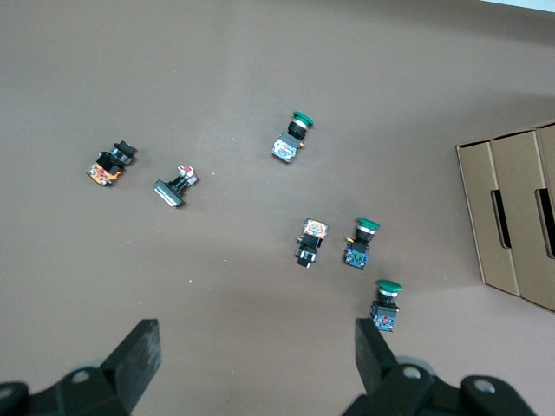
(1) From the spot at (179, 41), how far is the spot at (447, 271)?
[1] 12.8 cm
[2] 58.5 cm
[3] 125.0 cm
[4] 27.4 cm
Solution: [2] 58.5 cm
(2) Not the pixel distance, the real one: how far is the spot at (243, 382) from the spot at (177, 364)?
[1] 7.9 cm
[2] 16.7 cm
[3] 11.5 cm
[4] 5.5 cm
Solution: [3] 11.5 cm
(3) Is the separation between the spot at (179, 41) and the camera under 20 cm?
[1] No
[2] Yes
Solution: [1] No
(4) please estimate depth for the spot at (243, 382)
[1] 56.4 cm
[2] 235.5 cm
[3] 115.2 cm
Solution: [1] 56.4 cm
